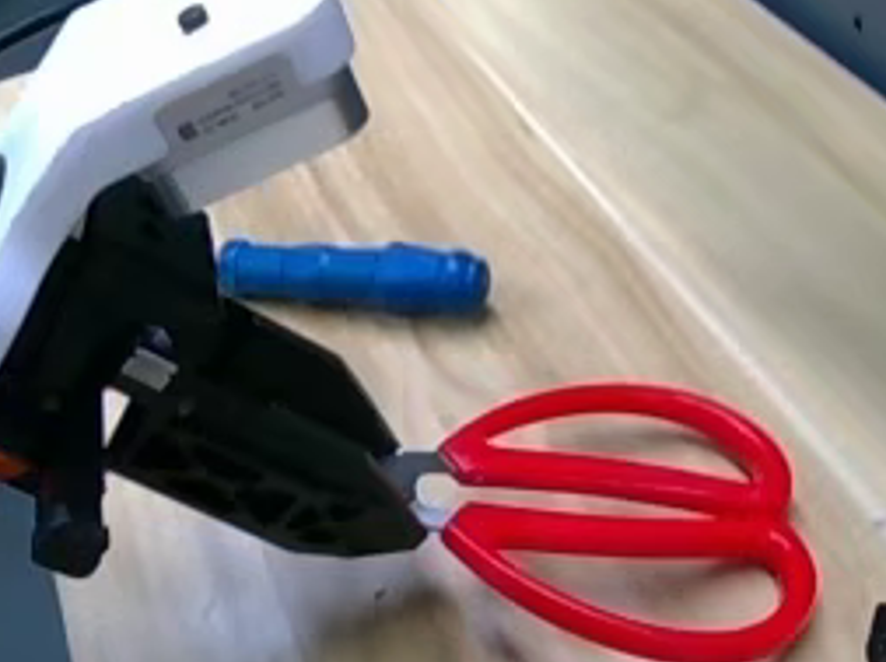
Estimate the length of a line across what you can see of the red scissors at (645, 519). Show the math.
Real size ~ 9.8 cm
Endpoints: (398, 457), (812, 561)
Apparent size = sqrt((812 - 398)**2 + (561 - 457)**2) = 427 px
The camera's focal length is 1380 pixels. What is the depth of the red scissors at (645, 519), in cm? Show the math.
Distance = focal length * real size / apparent size = 1380 * 9.8 / 427 = 31.7 cm
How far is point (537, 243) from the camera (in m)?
0.429
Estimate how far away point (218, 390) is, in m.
0.284
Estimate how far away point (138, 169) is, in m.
0.248
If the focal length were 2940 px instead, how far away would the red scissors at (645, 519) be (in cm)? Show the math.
Distance = focal length * real size / apparent size = 2940 * 9.8 / 427 = 67.5 cm
